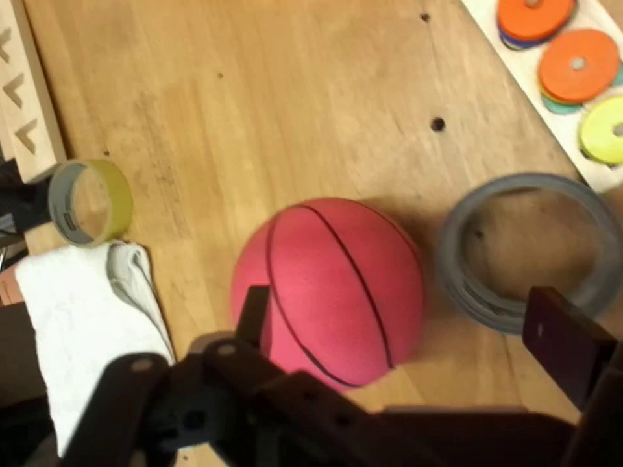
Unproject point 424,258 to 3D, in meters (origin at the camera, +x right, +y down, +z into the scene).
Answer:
(0.076, 0.017, 0.322)

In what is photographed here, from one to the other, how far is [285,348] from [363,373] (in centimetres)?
4.2

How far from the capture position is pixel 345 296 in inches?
9.17

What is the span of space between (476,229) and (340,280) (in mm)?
119

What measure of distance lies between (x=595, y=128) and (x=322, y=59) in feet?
0.58

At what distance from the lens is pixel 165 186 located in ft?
1.36

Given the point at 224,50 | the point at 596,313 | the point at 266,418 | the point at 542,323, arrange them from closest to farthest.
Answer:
the point at 266,418 → the point at 542,323 → the point at 596,313 → the point at 224,50

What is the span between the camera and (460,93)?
0.983ft

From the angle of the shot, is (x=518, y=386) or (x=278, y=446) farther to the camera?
(x=518, y=386)

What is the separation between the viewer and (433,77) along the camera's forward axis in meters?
0.31

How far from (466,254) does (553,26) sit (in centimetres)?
13.8

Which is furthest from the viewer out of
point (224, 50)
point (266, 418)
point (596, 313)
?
point (224, 50)

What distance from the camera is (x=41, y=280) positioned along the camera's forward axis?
0.48m

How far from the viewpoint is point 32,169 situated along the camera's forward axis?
45.2 centimetres

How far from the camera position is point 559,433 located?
0.294 ft

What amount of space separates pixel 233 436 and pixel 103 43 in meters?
0.41

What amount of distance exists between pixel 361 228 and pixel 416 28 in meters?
0.15

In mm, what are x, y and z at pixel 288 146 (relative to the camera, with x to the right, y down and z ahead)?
(-17, -65, 357)

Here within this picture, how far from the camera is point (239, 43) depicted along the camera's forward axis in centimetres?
36.4

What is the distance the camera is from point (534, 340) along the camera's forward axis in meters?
0.15

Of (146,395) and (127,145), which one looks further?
(127,145)

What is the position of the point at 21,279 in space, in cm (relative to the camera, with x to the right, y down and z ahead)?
(-30.6, 4.9, 50.0)

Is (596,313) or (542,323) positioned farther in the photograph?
(596,313)
